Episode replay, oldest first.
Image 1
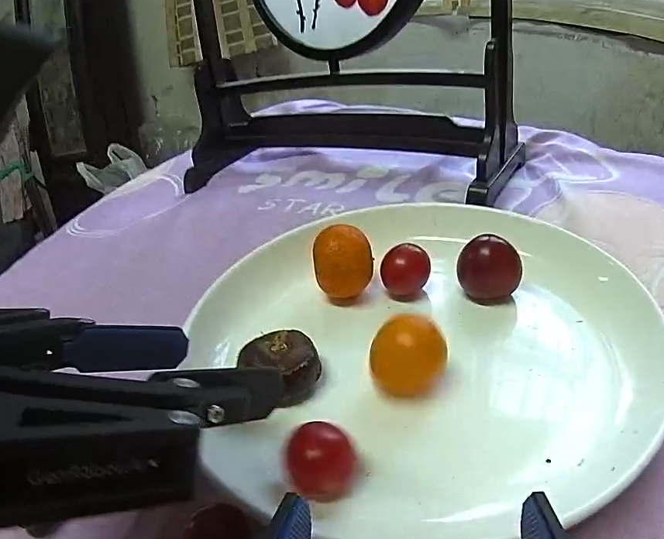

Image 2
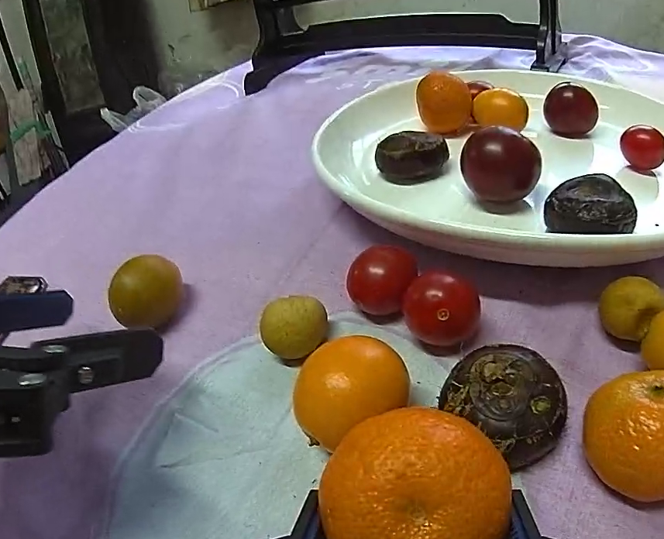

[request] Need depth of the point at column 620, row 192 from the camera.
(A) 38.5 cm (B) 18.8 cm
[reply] B
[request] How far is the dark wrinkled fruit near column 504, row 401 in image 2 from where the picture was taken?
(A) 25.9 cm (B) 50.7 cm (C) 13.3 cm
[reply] C
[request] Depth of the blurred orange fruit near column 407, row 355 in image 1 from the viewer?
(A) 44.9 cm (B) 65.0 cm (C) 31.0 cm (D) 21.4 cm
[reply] D
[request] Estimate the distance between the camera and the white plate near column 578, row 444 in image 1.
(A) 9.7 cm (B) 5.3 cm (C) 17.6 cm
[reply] C
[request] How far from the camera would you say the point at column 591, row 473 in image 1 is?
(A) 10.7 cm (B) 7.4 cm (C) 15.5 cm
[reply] C
